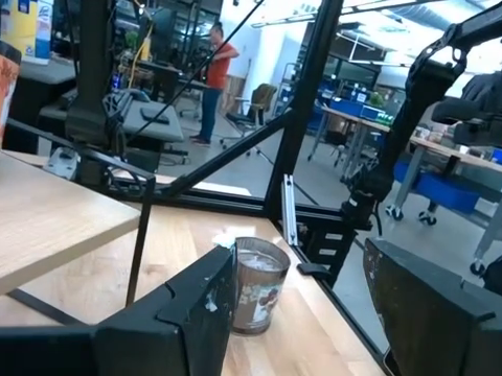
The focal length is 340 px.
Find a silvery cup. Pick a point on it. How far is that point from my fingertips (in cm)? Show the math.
Where the fingertips would meet: at (298, 250), depth ≈ 11.0 cm
Silvery cup: at (259, 284), depth ≈ 36.5 cm
Forward = object depth - fingertip depth = 36.5 - 11.0 = 25.5 cm
Right of the fingertips ≈ -1.8 cm
Down from the fingertips ≈ 8.2 cm
Straight-line distance = sqrt(forward^2 + right^2 + down^2) = sqrt(25.5^2 + (-1.8)^2 + 8.2^2) = 26.8 cm
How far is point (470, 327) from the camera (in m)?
0.058
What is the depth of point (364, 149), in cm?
452.0
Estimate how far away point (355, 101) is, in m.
4.676
